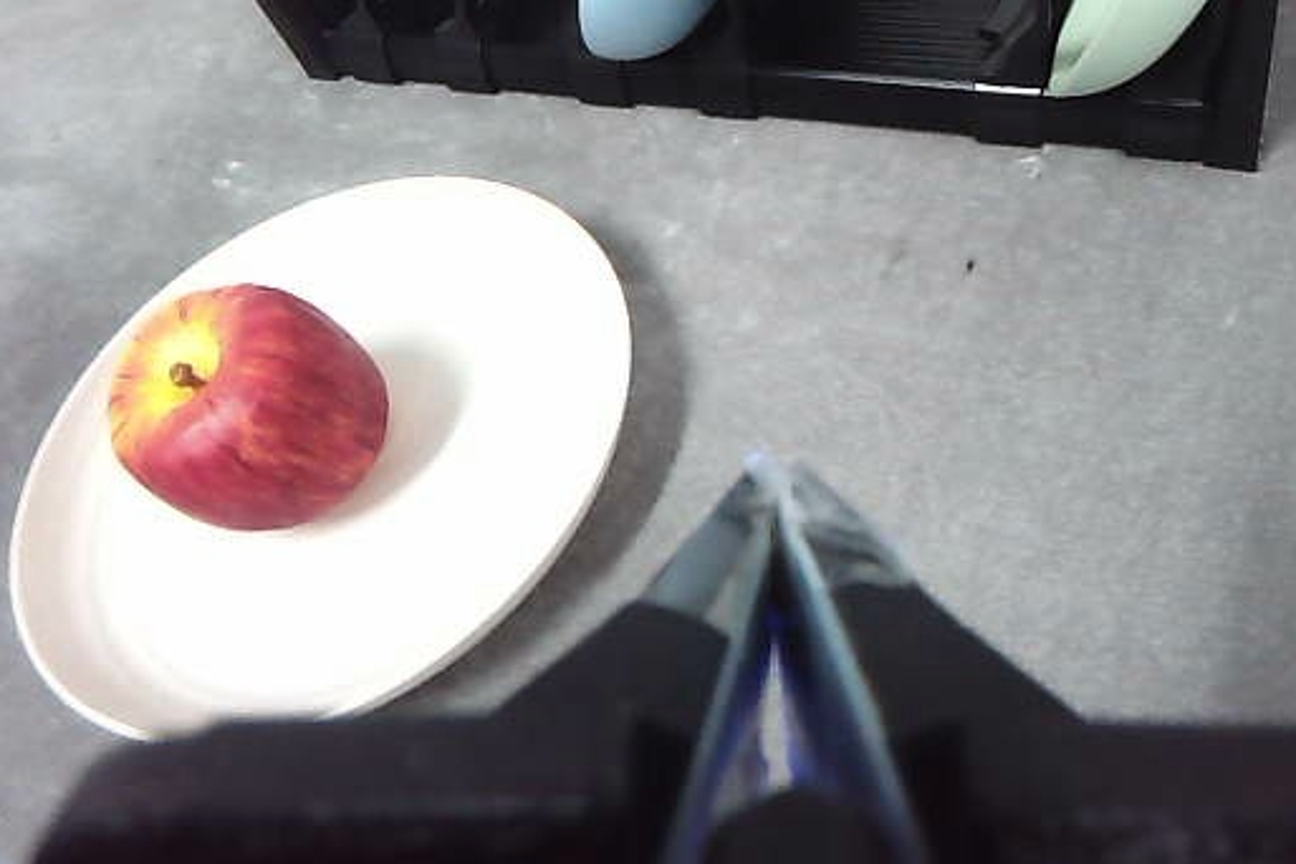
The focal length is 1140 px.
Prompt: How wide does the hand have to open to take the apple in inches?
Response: The apple has a width of 3.0 inches.

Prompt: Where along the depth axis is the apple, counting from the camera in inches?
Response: The distance between the lens and the apple is 12.3 inches.

